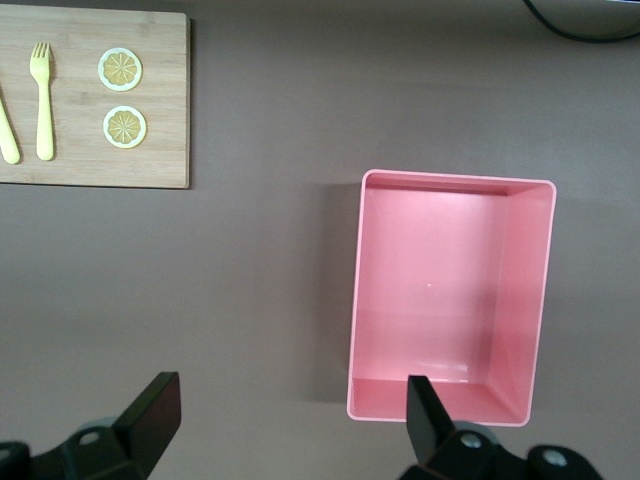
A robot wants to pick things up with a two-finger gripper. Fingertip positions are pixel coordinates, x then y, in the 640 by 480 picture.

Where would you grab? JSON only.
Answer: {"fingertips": [[336, 392], [361, 376]]}

